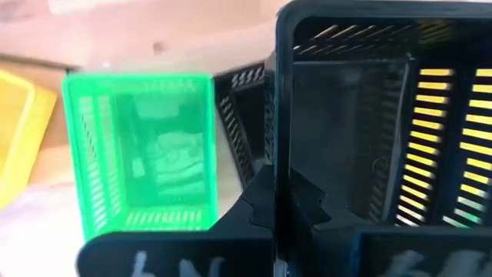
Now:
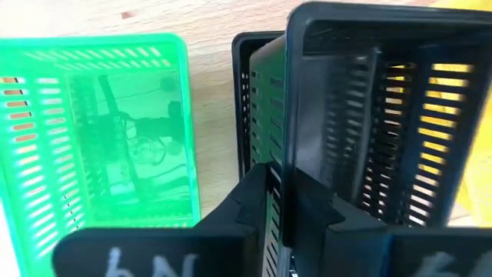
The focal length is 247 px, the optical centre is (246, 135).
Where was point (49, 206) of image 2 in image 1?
[102, 193]
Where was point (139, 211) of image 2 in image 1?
[163, 202]
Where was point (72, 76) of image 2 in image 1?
[119, 95]
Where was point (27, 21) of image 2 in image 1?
[86, 50]
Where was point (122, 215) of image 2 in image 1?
[150, 204]
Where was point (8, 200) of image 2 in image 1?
[82, 185]
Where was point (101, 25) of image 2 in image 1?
[143, 54]
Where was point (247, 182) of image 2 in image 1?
on the gripper
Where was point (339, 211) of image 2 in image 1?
on the gripper
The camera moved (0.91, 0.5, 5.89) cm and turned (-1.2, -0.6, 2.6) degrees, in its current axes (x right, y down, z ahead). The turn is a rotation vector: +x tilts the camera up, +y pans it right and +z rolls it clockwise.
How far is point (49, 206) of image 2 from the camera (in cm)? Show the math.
Match in image 1: (102, 193)
Lens distortion: small
With the camera's turn undone = (102, 193) rotated by (1.2, 0.6, -2.6) degrees = (109, 194)
Disparity in x = 109 − 49 = 60 px
Pixels from centre = 109 − 246 = -137 px
Depth = (focal length × move right − pixels from centre × move ahead) / disparity = (247 × 0.91 − (-137) × 5.89) / 60 = (224.77 − (-806.93)) / 60 = 1031.7 / 60 = 17.2 cm
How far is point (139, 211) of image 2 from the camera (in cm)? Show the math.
Match in image 1: (163, 202)
Lens distortion: small
With the camera's turn undone = (163, 202) rotated by (1.2, 0.6, -2.6) degrees = (169, 200)
Disparity in x = 169 − 139 = 30 px
Pixels from centre = 169 − 246 = -77 px
Depth = (focal length × move right − pixels from centre × move ahead) / disparity = (247 × 0.91 − (-77) × 5.89) / 30 = (224.77 − (-453.53)) / 30 = 678.3 / 30 = 22.6 cm
